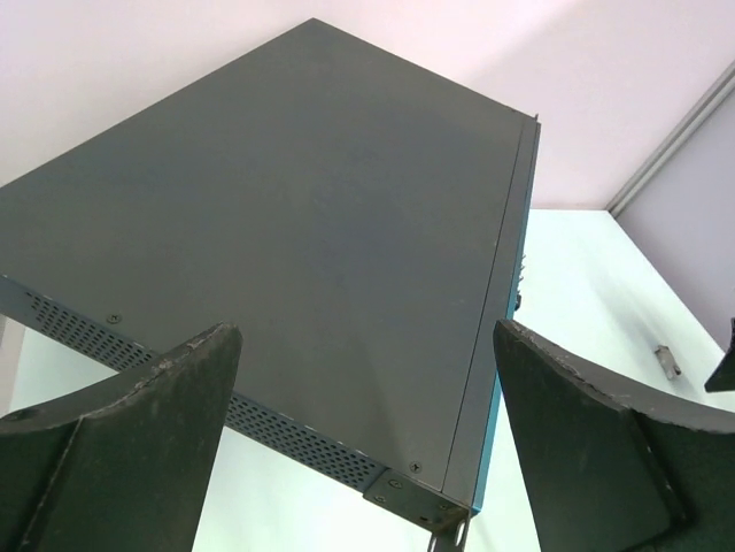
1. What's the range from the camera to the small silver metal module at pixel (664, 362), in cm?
Roughly 75.9 centimetres from the viewpoint.
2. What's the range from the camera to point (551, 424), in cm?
Roughly 10.4 centimetres from the viewpoint.
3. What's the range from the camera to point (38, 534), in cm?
Roughly 6.5 centimetres from the viewpoint.
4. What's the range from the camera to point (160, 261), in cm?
Roughly 24.2 centimetres from the viewpoint.
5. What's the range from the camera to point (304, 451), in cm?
Roughly 22.1 centimetres from the viewpoint.
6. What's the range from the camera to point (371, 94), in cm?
Roughly 43.1 centimetres from the viewpoint.
